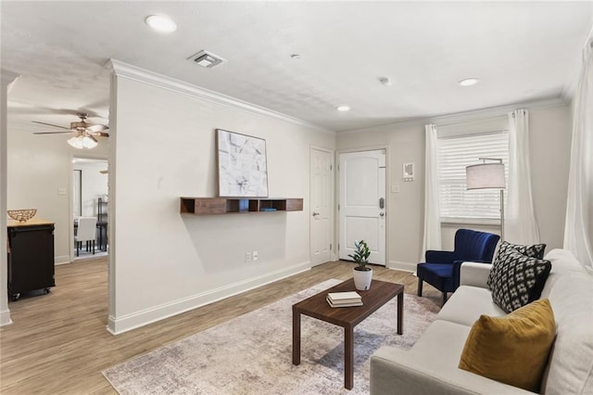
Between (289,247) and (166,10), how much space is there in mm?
3484

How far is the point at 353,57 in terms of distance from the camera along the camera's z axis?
2.66 m

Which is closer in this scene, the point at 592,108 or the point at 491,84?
the point at 592,108

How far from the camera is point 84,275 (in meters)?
4.79

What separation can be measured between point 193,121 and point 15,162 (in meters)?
3.90

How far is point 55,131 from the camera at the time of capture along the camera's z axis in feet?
17.7

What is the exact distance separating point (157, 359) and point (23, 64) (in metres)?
2.84

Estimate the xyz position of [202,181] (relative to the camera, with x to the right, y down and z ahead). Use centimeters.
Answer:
(-109, -19, 349)

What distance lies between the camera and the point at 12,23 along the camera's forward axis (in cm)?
209

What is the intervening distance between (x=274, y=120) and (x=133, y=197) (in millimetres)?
2303

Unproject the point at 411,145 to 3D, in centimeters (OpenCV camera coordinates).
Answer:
(187, -85, 490)

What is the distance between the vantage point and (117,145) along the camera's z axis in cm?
275

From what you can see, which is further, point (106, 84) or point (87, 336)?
point (106, 84)

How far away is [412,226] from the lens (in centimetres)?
489

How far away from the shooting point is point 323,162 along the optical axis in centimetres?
551

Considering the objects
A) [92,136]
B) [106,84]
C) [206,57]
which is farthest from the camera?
[92,136]

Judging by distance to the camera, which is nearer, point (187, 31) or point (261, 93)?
point (187, 31)

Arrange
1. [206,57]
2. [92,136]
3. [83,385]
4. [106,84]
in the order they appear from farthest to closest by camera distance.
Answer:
[92,136] → [106,84] → [206,57] → [83,385]

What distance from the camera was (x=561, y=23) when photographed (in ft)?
6.96

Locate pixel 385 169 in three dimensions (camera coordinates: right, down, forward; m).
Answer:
(1.53, -0.48, 5.18)

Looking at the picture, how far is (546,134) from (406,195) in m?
1.92

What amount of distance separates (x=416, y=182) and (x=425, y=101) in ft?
4.59

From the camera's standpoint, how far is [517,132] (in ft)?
12.9
